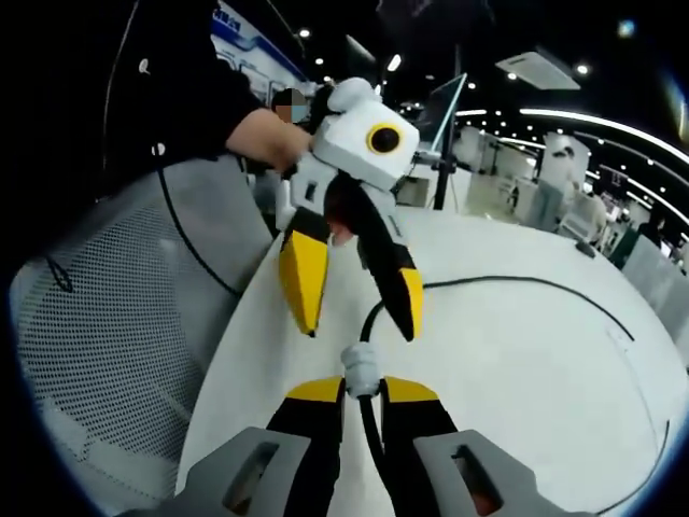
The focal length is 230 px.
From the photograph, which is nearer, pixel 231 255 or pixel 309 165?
pixel 309 165

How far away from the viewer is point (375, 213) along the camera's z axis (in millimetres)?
165

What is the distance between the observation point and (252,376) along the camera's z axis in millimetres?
159

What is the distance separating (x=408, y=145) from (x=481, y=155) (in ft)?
19.239

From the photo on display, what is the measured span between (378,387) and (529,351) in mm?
206

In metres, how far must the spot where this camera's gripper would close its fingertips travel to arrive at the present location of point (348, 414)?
0.049

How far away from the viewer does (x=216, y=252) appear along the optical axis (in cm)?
23.6

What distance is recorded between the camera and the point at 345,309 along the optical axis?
238 millimetres

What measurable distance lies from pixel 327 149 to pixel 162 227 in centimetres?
17.7

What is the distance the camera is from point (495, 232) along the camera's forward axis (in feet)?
1.587

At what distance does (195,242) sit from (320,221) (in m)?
0.168

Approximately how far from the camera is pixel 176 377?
13.5 cm

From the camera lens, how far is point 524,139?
3.379m

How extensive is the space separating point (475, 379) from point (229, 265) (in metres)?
0.297

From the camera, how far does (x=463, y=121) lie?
4.161m

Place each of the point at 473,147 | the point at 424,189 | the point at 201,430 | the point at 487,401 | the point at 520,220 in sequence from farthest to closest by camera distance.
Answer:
the point at 473,147, the point at 520,220, the point at 424,189, the point at 487,401, the point at 201,430

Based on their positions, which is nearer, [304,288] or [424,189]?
[304,288]

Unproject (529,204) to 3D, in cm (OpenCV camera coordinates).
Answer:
(265.2, -95.6, 259.6)

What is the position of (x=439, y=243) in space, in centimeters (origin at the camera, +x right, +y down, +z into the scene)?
(15.6, -4.2, 39.1)

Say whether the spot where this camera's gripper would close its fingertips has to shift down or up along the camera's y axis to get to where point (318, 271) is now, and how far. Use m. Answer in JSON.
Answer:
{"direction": "up", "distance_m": 0.059}

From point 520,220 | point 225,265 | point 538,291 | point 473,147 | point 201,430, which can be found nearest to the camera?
point 201,430

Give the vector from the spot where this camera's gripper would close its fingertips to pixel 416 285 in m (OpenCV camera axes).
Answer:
(0.033, -0.051, 0.004)

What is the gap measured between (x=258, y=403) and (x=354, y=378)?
0.305 ft

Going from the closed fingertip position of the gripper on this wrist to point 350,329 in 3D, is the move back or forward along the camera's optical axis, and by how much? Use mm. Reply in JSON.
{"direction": "forward", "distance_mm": 89}

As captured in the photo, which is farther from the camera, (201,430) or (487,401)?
(487,401)

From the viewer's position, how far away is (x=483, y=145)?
14.199 ft

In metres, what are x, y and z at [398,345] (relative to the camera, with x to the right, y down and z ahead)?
(0.042, 0.072, 0.201)
